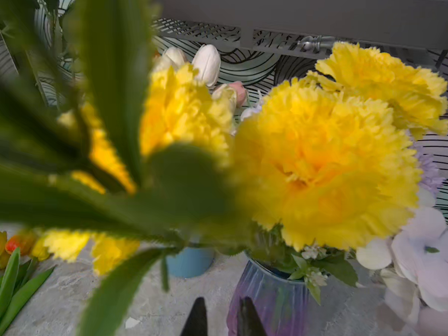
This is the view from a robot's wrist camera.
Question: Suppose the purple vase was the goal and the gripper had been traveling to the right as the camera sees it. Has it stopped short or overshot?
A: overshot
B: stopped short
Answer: B: stopped short

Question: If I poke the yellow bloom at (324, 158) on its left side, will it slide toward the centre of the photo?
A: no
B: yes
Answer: A: no

